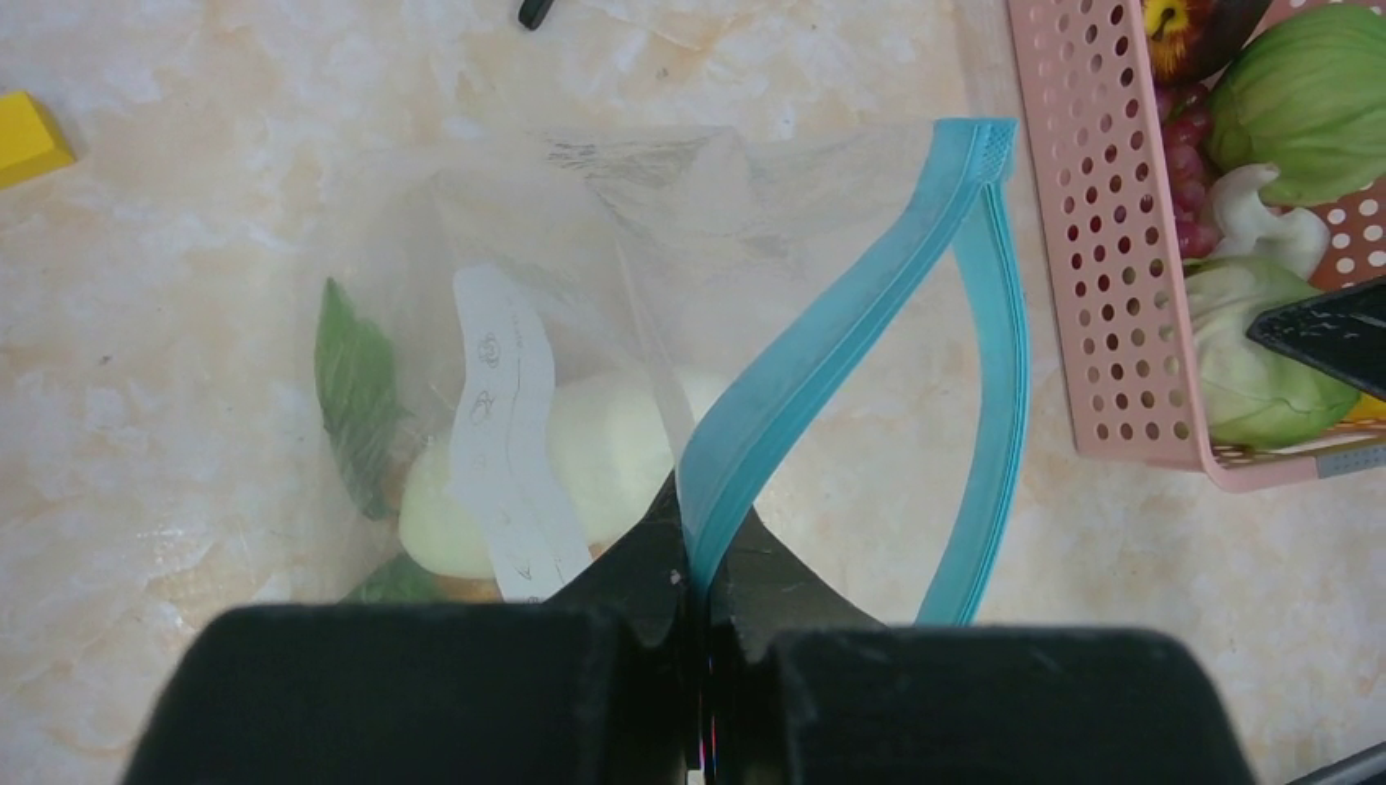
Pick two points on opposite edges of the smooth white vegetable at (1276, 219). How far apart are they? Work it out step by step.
True size ≈ 6.9 cm
Opposite edges: (1210, 204), (1330, 231)
Size in the image = √((1330 - 1210)² + (231 - 204)²) = 123 px
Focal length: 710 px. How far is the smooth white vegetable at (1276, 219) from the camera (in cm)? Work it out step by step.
Depth = focal length · true size / size in the image = 710 · 6.9 / 123 = 39.8 cm
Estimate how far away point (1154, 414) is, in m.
0.321
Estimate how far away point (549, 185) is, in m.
0.326
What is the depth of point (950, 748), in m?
0.030
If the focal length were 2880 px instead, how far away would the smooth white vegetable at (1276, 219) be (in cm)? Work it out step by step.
Depth = focal length · true size / size in the image = 2880 · 6.9 / 123 = 161.6 cm
